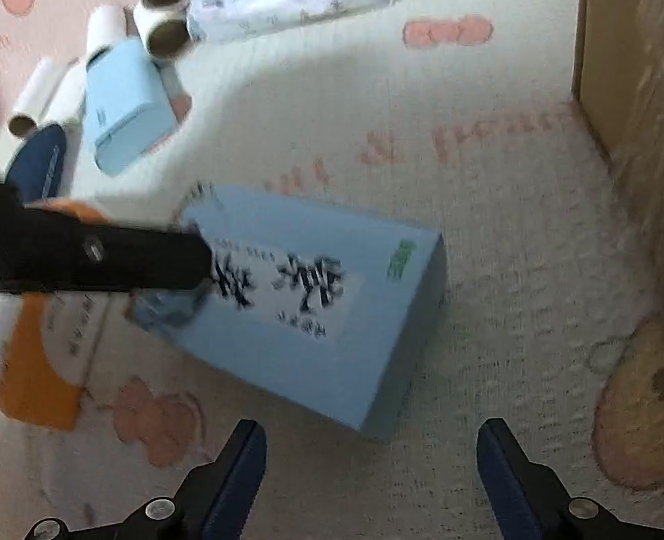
The z-distance from the camera to pixel column 152, row 459 is 6.2 inches.
The z-distance from the camera to pixel column 92, row 331 is 7.4 inches.
Measured from the camera, the closer of pixel column 588, row 505 and pixel column 36, row 317 is pixel column 588, row 505.
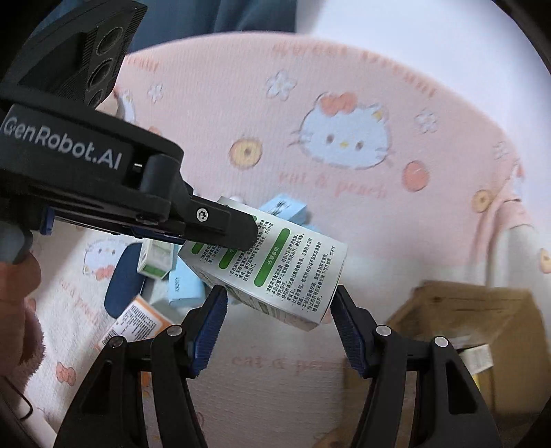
The z-distance from the camera to pixel column 377, row 87 is 13.7 inches.
The z-distance from the camera to pixel column 331, row 125 is 15.7 inches.
Measured from the camera, the closer of pixel column 291, row 230 and pixel column 215, row 376 is pixel column 291, row 230.
